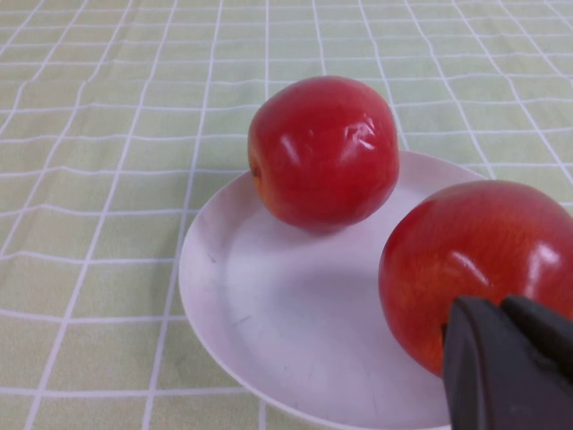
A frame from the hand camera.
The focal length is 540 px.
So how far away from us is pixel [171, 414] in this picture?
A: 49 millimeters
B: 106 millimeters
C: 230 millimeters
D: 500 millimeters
C
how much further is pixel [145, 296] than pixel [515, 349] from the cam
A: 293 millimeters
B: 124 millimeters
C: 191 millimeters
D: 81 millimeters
C
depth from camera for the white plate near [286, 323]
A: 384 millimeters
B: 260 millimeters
B
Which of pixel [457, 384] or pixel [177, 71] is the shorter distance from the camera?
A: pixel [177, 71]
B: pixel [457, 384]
B
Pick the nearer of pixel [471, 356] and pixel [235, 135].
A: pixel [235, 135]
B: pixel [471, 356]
B
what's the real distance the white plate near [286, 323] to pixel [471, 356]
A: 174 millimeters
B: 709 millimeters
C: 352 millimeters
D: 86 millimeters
A
